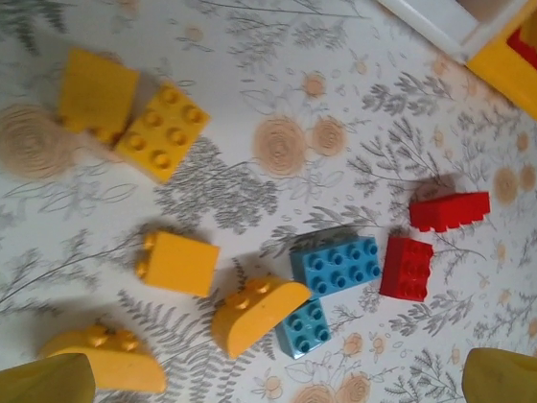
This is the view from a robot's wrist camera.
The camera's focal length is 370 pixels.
Prompt: Quick one: fingertip distance to the red brick seen at column 408, row 268? [millimetres] Reply in plain English.
Response: Straight-line range from the fingertips to the red brick seen at column 408, row 268: 222 mm.

Prompt: Right or left: which way to slide the gripper toward the blue brick seen at column 337, row 266? Reply in plain English.
Response: The blue brick seen at column 337, row 266 lies to the gripper's right.

